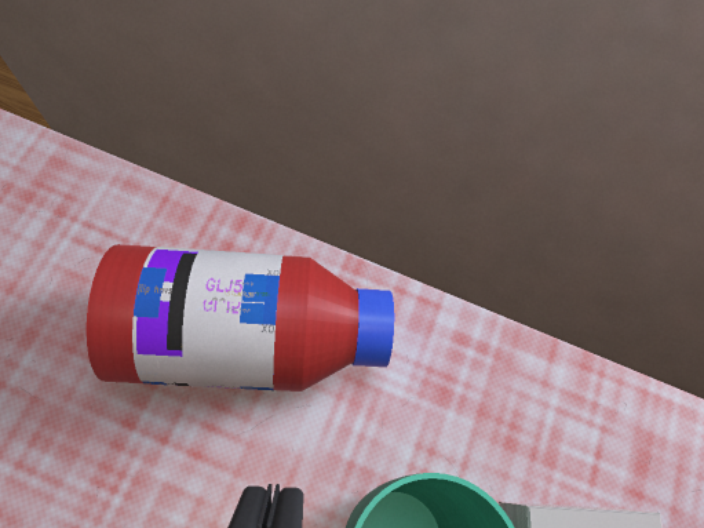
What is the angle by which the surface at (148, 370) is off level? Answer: roughly 64°
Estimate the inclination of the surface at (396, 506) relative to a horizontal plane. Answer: roughly 0°
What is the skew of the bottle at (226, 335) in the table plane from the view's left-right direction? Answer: roughly 2°
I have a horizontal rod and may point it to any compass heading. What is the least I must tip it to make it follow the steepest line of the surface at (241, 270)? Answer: roughly 27°
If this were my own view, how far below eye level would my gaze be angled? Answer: roughly 67°
